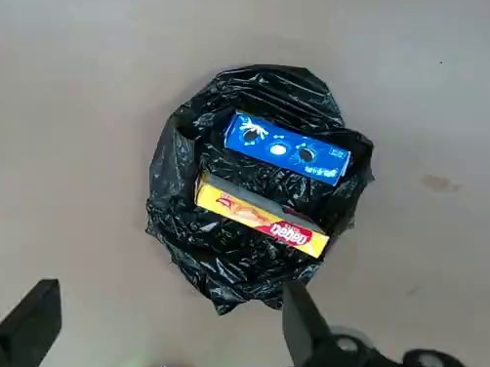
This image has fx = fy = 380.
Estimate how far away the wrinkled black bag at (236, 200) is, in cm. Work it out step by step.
True span ≈ 33.8 cm
Opposite edges: (172, 260), (337, 107)
Span in the image = √((337 - 172)² + (260 - 107)²) = 225 px
Distance from the camera = focal length × true span / span in the image = 380 × 33.8 / 225 = 57.1 cm
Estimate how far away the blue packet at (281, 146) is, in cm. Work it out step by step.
True span ≈ 18.2 cm
Opposite edges: (228, 127), (345, 170)
Span in the image = √((345 - 228)² + (170 - 127)²) = 125 px
Distance from the camera = focal length × true span / span in the image = 380 × 18.2 / 125 = 55.3 cm
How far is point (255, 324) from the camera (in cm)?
68.8
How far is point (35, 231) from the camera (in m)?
0.635
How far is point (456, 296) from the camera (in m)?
0.675
